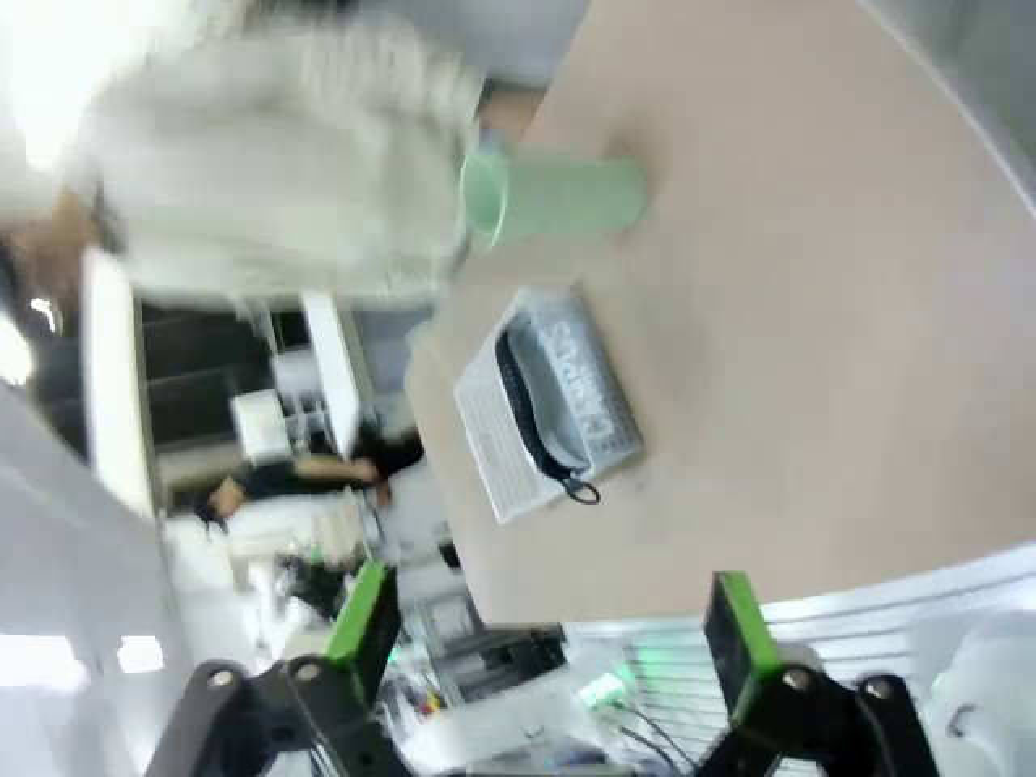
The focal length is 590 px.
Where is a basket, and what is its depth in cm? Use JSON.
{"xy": [489, 428], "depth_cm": 78.0}
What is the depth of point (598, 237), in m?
0.566
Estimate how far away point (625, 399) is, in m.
0.580
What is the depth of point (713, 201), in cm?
43.5
